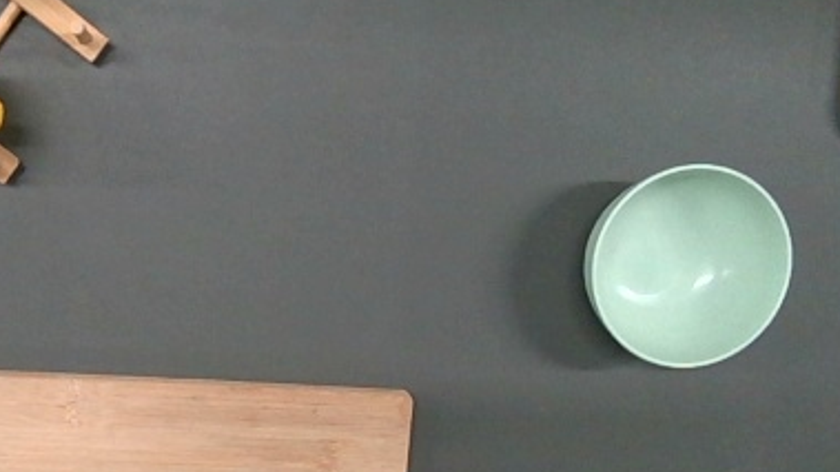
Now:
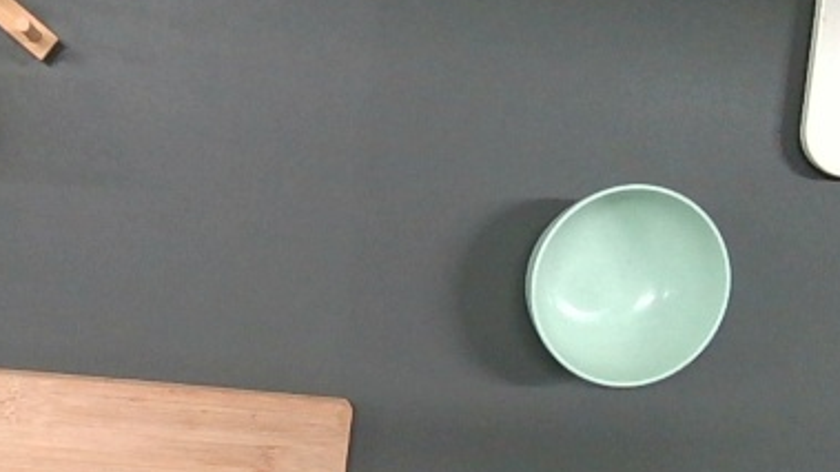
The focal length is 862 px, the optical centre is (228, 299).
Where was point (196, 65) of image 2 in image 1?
[246, 61]
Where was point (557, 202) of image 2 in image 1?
[612, 185]
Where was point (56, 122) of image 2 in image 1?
[108, 124]
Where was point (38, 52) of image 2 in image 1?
[89, 54]
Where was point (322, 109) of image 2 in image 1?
[373, 101]
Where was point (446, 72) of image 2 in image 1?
[496, 58]
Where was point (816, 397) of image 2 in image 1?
out of view
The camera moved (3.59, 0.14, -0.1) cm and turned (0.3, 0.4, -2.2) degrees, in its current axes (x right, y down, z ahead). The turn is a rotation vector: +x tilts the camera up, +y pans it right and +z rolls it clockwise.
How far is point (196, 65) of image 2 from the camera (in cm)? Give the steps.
Match in image 1: (246, 61)
Lens distortion: small
Without the rotation = (246, 61) rotated by (-0.3, -0.4, 2.2) degrees = (249, 67)
Disparity in x = 249 - 196 = 53 px
Pixels from centre = 249 - 228 = 21 px
Depth = (focal length · move right - pixels from centre · move ahead) / disparity = (862 · 3.59 - 21 · (-0.1)) / 53 = (3094.58 - (-2.1)) / 53 = 3096.68 / 53 = 58.4 cm
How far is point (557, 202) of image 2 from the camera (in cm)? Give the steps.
Match in image 1: (612, 185)
Lens distortion: small
Without the rotation = (612, 185) rotated by (-0.3, -0.4, 2.2) degrees = (609, 205)
Disparity in x = 609 - 557 = 52 px
Pixels from centre = 609 - 228 = 381 px
Depth = (focal length · move right - pixels from centre · move ahead) / disparity = (862 · 3.59 - 381 · (-0.1)) / 52 = (3094.58 - (-38.1)) / 52 = 3132.68 / 52 = 60.2 cm
